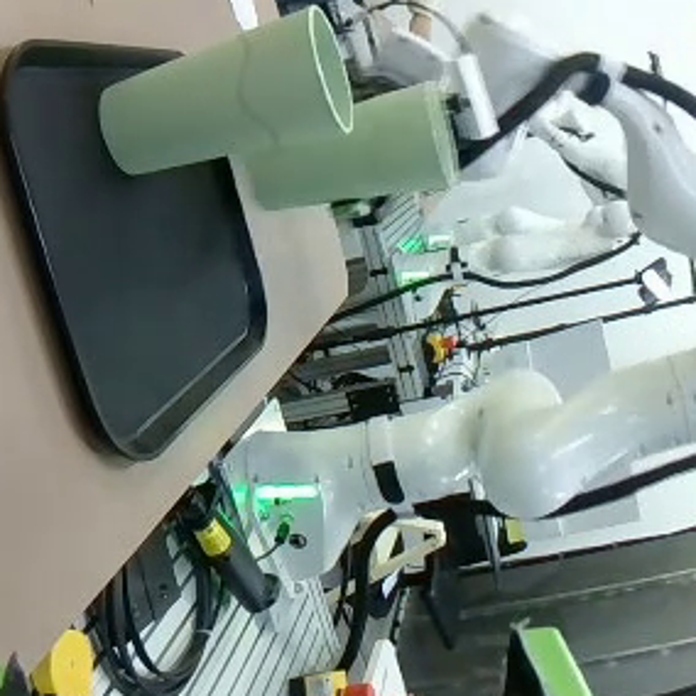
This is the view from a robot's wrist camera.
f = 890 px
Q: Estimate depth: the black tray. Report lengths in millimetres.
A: 610 millimeters.
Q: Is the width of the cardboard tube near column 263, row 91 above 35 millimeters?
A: Yep.
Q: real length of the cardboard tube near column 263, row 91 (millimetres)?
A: 162 millimeters.
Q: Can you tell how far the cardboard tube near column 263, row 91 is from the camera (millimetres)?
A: 522 millimeters.
